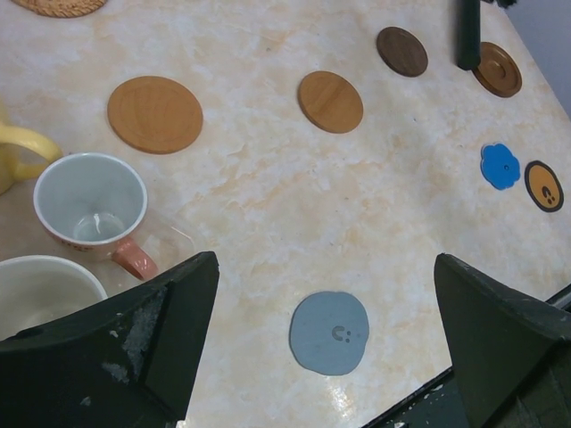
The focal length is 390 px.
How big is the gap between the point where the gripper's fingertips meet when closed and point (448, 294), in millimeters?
47

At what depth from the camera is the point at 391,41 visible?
572 mm

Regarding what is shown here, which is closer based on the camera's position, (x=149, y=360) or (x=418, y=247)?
(x=149, y=360)

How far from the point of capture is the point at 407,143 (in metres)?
0.51

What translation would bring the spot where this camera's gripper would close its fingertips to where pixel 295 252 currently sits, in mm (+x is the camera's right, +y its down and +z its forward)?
(-3, 21, 258)

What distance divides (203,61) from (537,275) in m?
0.52

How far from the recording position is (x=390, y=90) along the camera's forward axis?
0.54m

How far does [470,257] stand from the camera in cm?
47.9

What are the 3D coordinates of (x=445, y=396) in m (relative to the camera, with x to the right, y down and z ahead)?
(0.173, 0.197, 0.399)

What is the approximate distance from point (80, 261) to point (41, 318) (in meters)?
0.05

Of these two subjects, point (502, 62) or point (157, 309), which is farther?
point (502, 62)

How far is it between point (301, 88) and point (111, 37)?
0.704 feet

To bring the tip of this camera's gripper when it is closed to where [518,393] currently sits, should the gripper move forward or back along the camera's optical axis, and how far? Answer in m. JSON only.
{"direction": "back", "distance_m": 0.070}

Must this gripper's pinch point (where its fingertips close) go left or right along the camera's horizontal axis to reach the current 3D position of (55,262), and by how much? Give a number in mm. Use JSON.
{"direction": "left", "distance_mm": 151}

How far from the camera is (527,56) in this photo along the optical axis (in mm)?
699

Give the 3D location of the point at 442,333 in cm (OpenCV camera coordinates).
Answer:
(18.1, 13.7, 42.7)

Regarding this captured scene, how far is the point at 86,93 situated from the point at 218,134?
13.1 cm

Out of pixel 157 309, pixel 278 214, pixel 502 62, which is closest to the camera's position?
pixel 157 309

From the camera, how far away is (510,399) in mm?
82

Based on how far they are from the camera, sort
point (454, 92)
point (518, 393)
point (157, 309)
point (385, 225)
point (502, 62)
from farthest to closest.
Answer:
point (502, 62)
point (454, 92)
point (385, 225)
point (157, 309)
point (518, 393)

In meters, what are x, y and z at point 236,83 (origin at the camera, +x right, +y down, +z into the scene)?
(-0.056, -0.153, 0.458)

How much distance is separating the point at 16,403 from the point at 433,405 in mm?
423

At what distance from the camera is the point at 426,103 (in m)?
0.55

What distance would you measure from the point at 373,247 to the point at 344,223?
4.4cm

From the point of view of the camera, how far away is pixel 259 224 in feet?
1.33

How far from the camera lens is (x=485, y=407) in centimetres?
9.5

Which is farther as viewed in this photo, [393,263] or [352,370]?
[393,263]
